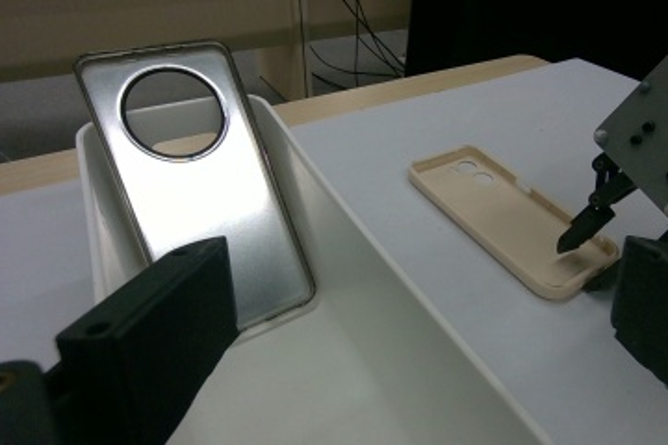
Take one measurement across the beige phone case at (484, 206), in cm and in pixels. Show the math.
Actual size ≈ 17.0 cm
Endpoints: (420, 162), (588, 278)
Size in the image = √((588 − 420)² + (278 − 162)²) = 204 px
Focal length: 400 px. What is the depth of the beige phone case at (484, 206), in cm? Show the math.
Depth = focal length × actual size / size in the image = 400 × 17.0 / 204 = 33.3 cm
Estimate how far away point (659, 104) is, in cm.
18.5
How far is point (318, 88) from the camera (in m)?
2.008
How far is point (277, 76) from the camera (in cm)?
190.7
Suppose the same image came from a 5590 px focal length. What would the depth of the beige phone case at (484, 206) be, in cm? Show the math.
Depth = focal length × actual size / size in the image = 5590 × 17.0 / 204 = 465.8 cm
